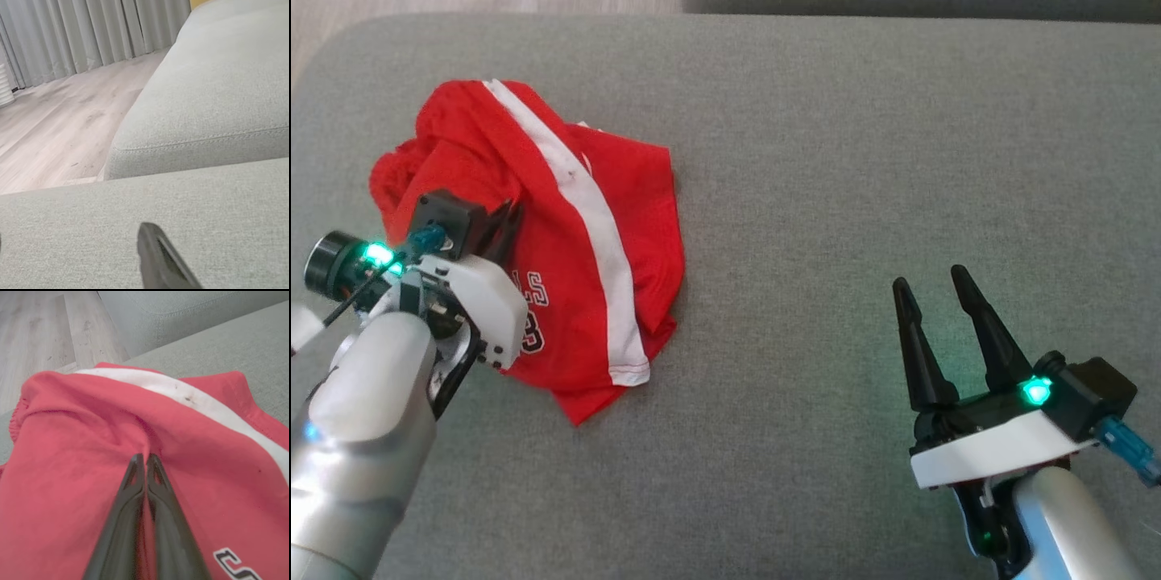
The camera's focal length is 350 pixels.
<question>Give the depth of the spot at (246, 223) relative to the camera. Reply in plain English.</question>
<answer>From the viewpoint of this photo, the spot at (246, 223) is 26.3 cm away.</answer>
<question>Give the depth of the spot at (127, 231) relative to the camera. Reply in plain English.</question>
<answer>From the viewpoint of this photo, the spot at (127, 231) is 28.2 cm away.</answer>
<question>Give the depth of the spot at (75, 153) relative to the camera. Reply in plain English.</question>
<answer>From the viewpoint of this photo, the spot at (75, 153) is 157.5 cm away.</answer>
